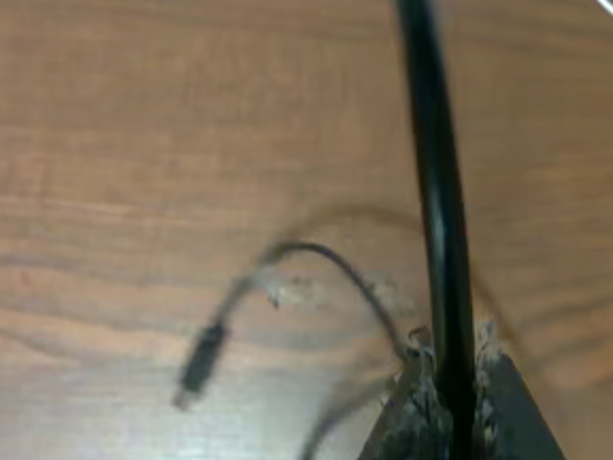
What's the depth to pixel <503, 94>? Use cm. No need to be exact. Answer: 38 centimetres
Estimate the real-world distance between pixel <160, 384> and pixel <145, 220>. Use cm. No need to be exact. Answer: 9 centimetres
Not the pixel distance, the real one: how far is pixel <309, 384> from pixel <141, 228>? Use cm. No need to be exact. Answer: 13 centimetres
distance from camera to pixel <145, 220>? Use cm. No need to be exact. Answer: 41 centimetres
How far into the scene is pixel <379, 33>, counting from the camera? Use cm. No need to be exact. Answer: 39 centimetres
